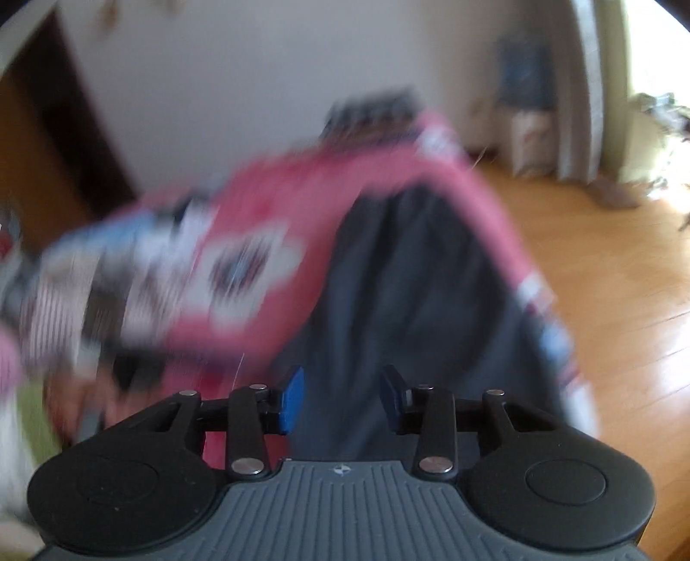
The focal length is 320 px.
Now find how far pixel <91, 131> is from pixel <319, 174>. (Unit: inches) About 76.8 inches, straight-line.
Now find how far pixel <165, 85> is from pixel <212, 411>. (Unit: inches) About 77.4 inches, straight-line.
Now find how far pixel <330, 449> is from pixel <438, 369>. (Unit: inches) About 5.6 inches, straight-line.
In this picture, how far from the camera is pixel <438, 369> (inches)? Approximately 13.1 inches.
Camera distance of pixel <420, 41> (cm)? Somewhere near 116.7 centimetres.
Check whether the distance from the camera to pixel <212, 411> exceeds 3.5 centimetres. yes
